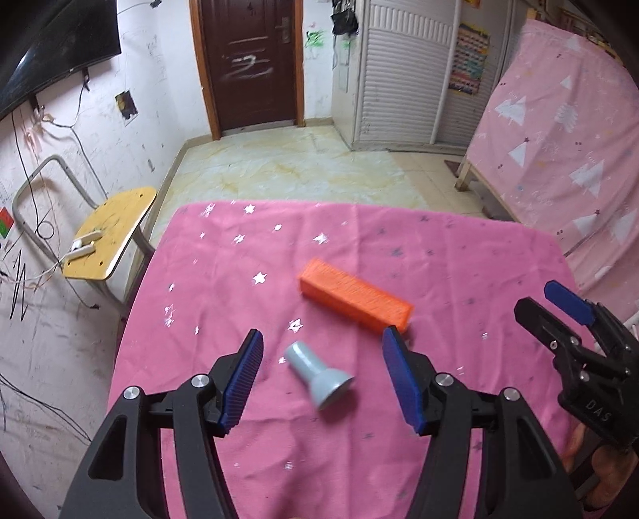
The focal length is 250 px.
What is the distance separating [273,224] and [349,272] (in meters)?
0.098

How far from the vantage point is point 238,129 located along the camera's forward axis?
1.990 metres

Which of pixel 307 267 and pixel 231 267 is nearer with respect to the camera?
pixel 307 267

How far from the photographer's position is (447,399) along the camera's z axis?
0.064 m

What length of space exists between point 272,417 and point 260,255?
147mm

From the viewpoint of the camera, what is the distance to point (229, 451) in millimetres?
133

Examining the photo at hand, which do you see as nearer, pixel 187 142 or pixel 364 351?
pixel 364 351

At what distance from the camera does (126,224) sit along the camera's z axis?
54.7 centimetres

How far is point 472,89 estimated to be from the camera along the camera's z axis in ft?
4.474

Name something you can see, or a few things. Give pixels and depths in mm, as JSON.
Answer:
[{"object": "pink tablecloth", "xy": [459, 272], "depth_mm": 228}, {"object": "grey plug", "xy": [317, 373], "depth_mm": 152}, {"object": "orange block", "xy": [353, 300], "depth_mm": 183}]

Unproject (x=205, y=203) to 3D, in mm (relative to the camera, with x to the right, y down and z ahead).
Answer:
(-146, -87, 277)

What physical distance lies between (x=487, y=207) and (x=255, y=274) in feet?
5.715

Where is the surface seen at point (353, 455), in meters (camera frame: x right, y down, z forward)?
(0.023, 0.129, 0.136)

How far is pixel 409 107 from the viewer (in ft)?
4.915

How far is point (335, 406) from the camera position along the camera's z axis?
0.518ft

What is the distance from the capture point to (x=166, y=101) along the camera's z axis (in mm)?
1376

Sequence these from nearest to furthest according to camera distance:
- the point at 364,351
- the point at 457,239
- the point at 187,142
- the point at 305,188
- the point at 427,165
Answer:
the point at 364,351 → the point at 457,239 → the point at 305,188 → the point at 427,165 → the point at 187,142

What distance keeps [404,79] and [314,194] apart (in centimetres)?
113.8
